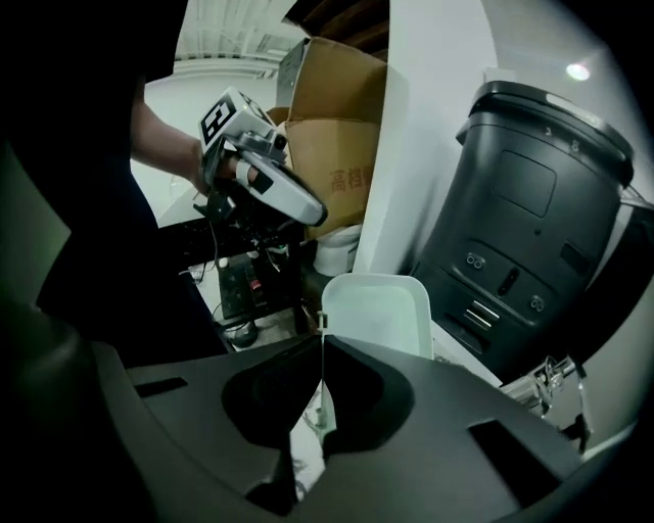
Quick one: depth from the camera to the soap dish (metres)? 0.105 m.
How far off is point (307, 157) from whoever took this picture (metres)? 0.490 m.
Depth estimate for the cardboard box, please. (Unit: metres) 0.486 m.
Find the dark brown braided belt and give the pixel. I don't see any dark brown braided belt in this image.
